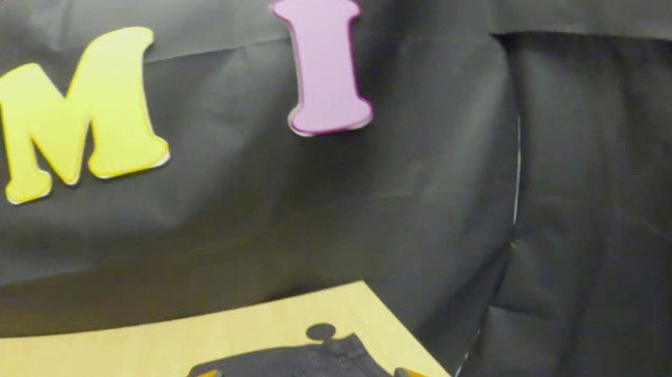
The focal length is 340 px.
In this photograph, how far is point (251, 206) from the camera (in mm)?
579

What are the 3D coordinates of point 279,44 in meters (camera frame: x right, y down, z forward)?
(-0.091, -0.295, 0.534)

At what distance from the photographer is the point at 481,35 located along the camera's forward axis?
638mm

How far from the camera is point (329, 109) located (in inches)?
22.81

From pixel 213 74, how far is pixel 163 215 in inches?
11.60

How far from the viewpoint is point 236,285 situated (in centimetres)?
61.5

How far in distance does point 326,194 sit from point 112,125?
16.41 inches

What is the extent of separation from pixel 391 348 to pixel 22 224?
29.50 inches

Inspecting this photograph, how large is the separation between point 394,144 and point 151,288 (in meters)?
0.581

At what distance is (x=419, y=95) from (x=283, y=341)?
1.918ft

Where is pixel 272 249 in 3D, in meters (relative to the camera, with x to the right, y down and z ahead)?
(-0.122, 0.131, 0.617)

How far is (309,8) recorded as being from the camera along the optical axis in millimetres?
531

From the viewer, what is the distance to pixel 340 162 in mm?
613

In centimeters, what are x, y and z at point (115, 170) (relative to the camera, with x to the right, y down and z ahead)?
(-37.9, -5.2, 48.8)

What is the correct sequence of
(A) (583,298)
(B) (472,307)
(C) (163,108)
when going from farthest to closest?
(B) (472,307), (A) (583,298), (C) (163,108)

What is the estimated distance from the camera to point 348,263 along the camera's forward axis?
2.227 feet

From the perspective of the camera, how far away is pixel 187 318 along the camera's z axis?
1.935 ft

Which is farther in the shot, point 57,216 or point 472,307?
point 472,307

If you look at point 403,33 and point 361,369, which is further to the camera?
point 403,33

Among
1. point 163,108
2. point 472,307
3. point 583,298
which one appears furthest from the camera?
point 472,307

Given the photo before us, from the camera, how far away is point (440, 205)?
2.248 ft

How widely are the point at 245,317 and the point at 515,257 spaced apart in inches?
26.10

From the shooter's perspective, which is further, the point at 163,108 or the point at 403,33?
the point at 403,33
